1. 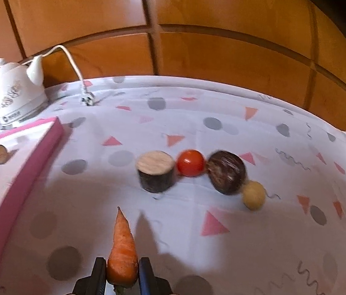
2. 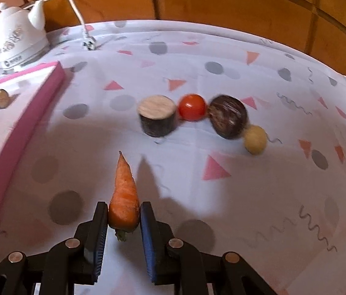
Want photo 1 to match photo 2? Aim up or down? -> down
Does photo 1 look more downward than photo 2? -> no
